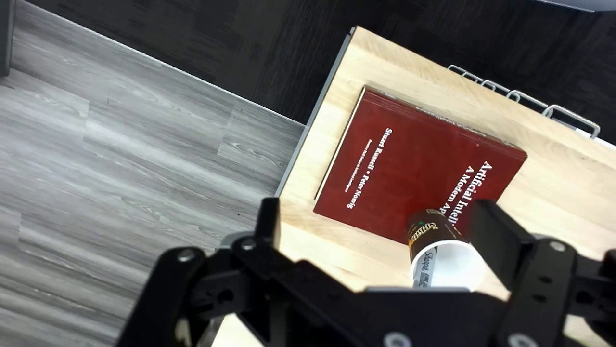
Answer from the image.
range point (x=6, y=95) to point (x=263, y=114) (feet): 3
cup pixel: (x=428, y=231)
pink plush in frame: Nope.
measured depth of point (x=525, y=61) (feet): 4
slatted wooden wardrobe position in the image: Not found.
